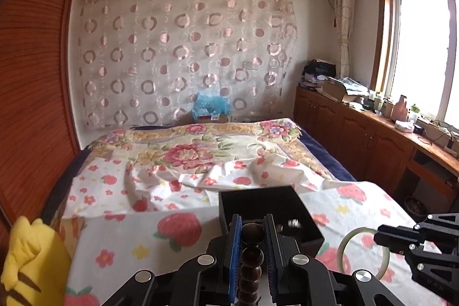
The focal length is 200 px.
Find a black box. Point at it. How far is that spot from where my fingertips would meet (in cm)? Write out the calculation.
Where the fingertips would meet: pixel (252, 222), depth ≈ 13.1 cm
Black box: pixel (281, 202), depth ≈ 35.7 cm
Forward = object depth − fingertip depth = 35.7 − 13.1 = 22.6 cm
Right of the fingertips ≈ 5.2 cm
Down from the fingertips ≈ 2.3 cm
Straight-line distance = √(forward² + right² + down²) = √(22.6² + 5.2² + 2.3²) = 23.3 cm
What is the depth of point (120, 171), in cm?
84.1
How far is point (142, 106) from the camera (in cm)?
175.4
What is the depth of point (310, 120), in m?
2.092
